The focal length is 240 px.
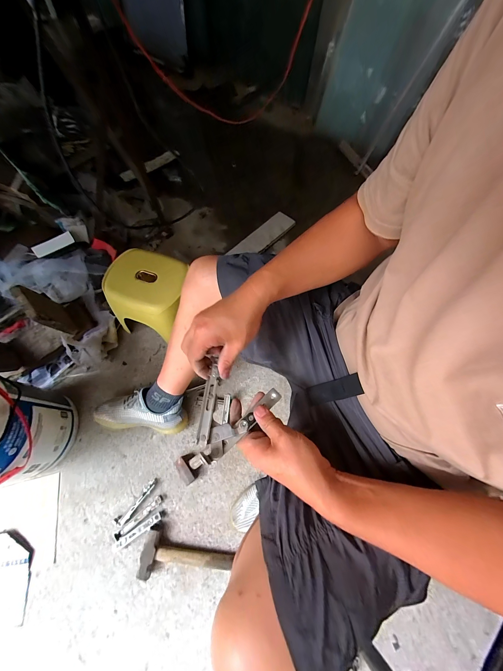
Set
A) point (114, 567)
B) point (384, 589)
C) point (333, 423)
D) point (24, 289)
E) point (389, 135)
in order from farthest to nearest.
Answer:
point (389, 135), point (24, 289), point (114, 567), point (333, 423), point (384, 589)

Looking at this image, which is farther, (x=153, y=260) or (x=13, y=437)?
(x=153, y=260)

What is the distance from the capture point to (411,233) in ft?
0.87

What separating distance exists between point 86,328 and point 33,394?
277 mm

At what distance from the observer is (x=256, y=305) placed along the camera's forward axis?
14.07 inches

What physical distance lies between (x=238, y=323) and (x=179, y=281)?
512 mm

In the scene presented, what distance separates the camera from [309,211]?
45.29 inches

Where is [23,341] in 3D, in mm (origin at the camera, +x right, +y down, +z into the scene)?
(-811, 20, 859)

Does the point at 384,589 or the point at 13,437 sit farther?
the point at 13,437

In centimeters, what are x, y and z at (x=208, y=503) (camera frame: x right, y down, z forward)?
(-13.0, 51.4, 73.8)

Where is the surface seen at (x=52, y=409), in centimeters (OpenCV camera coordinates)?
(-60.1, 22.4, 72.9)

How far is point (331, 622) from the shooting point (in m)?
0.25

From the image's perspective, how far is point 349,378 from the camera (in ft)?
1.21

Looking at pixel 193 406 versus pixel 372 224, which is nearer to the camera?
pixel 372 224

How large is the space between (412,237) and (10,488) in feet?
3.94

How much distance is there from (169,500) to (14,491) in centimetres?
49.0

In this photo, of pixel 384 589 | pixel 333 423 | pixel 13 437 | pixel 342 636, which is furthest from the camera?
pixel 13 437

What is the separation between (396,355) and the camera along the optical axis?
0.29m

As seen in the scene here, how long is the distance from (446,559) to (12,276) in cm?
137.7

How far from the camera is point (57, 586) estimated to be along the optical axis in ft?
2.15

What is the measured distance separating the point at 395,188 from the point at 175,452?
85.3 cm

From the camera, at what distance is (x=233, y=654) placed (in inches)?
9.58

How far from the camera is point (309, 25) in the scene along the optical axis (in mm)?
1255
